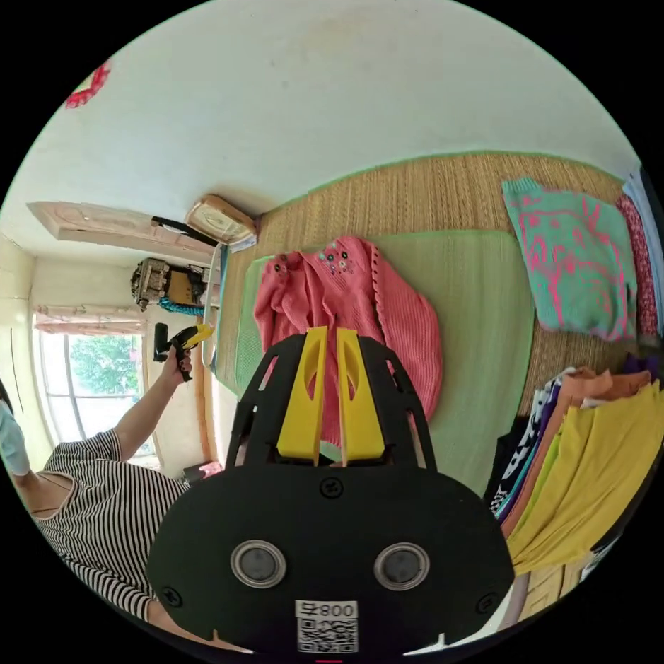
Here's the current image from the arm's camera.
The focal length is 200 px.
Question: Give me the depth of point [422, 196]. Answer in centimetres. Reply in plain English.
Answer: Along the camera's viewing axis, point [422, 196] is 48.3 centimetres out.

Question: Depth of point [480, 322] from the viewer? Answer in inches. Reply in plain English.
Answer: Point [480, 322] sits 15.7 inches from the camera.

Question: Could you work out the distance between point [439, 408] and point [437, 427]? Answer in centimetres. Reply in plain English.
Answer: Measured point to point, point [439, 408] and point [437, 427] are 5.4 centimetres apart.

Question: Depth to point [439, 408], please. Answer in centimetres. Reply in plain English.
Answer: The distance from the camera to point [439, 408] is 44.7 centimetres.

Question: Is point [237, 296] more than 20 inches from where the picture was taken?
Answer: Yes

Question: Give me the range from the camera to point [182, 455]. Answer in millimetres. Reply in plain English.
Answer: The camera is separated from point [182, 455] by 2785 millimetres.

